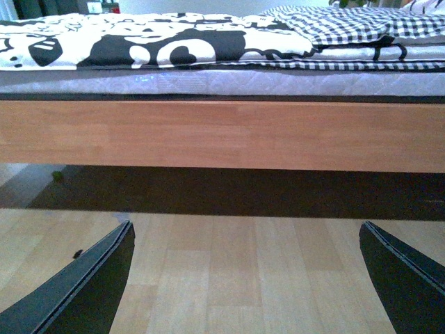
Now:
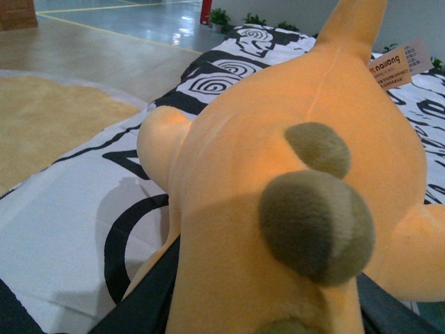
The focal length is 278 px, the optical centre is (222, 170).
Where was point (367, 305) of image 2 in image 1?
on the gripper
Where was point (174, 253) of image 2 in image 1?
on the gripper
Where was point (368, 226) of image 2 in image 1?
moved
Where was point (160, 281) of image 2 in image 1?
on the gripper
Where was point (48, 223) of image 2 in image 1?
out of view
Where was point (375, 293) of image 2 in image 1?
on the gripper
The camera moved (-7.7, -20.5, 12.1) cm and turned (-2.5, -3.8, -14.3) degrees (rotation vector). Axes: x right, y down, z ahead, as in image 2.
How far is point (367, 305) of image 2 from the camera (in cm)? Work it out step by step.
Same point in image 1: it moves with the camera, so can't triangulate
Estimated depth ≈ 6.2 cm
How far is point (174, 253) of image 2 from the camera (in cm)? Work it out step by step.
Same point in image 1: it moves with the camera, so can't triangulate
Estimated depth ≈ 7.7 cm
